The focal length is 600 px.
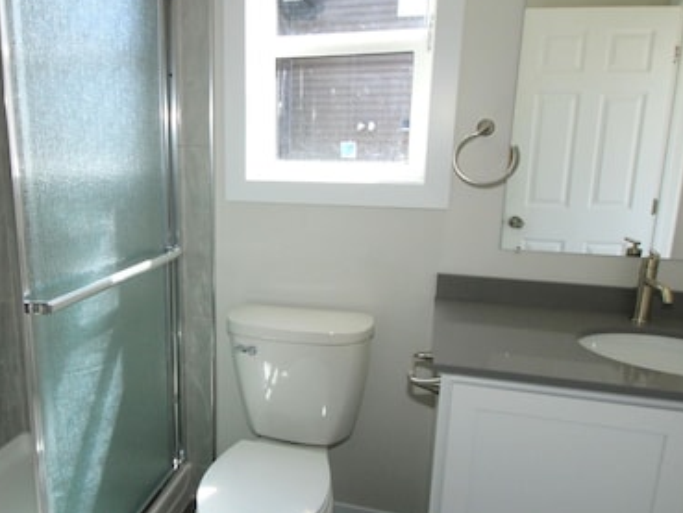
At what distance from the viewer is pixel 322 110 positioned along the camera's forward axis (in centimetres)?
203

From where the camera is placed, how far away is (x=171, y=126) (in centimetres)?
195

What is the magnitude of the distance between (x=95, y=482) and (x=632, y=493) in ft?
4.38

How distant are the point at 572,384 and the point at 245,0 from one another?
1.43 meters

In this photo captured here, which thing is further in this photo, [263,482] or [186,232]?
[186,232]

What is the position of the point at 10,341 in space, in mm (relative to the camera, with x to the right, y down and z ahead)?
(-1356, 348, 2247)

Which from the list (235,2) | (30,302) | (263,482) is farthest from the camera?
(235,2)

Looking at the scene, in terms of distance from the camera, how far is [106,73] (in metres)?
1.57

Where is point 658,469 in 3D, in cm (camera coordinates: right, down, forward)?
(66, 46, 138)

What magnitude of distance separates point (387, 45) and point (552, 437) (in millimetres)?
1245

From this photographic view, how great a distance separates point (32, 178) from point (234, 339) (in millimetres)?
787

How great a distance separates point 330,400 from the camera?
1.77 m

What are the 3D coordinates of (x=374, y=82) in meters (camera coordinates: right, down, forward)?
(0.09, -0.56, 1.99)

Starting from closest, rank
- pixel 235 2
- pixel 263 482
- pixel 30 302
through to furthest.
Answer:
1. pixel 30 302
2. pixel 263 482
3. pixel 235 2

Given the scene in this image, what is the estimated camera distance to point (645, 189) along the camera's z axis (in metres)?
1.83

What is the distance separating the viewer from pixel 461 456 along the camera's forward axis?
56.7 inches

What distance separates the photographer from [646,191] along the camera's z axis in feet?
6.01

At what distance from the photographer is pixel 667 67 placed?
1780 millimetres

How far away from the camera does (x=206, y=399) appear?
213cm

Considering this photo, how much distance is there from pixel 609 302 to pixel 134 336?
1.41 m

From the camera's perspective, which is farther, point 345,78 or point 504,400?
point 345,78

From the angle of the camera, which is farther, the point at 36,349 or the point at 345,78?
the point at 345,78

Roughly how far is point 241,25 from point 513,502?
1550 millimetres
